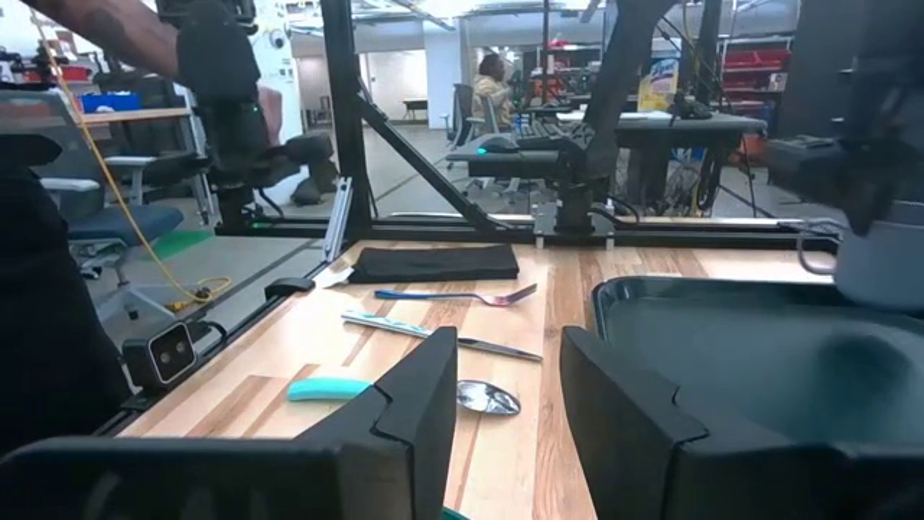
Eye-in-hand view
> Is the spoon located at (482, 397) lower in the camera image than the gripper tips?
yes
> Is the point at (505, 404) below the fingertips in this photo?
yes
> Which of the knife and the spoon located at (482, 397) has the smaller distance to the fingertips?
spoon
